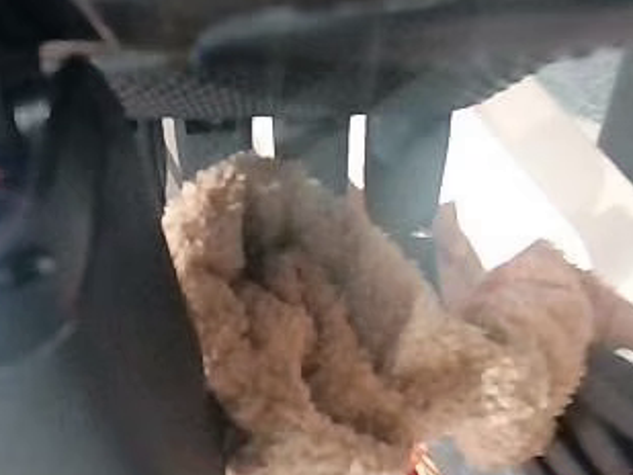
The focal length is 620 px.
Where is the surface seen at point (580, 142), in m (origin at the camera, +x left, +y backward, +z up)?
(-0.171, -0.438, 0.061)

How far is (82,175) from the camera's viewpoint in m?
0.059

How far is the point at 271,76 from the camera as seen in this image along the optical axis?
0.248 feet

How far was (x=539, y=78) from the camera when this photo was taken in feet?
1.488

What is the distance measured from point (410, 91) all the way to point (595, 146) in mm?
395

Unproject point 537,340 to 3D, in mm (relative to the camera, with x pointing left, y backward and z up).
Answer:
(-49, -145, -24)

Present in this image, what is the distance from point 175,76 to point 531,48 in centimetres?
3.9

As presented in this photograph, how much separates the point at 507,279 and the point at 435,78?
0.267 feet

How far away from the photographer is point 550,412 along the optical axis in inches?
5.66

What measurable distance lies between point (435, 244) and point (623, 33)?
6.9 cm

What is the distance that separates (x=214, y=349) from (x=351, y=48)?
49 millimetres

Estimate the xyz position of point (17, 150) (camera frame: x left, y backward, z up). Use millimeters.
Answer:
(28, -57, 8)

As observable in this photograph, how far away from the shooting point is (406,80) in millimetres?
82

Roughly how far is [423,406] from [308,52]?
0.069 metres

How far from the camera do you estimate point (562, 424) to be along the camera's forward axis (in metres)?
0.166

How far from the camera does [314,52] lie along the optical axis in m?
0.070

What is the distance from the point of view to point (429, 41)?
0.068 meters

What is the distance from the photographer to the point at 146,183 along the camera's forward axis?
0.073m
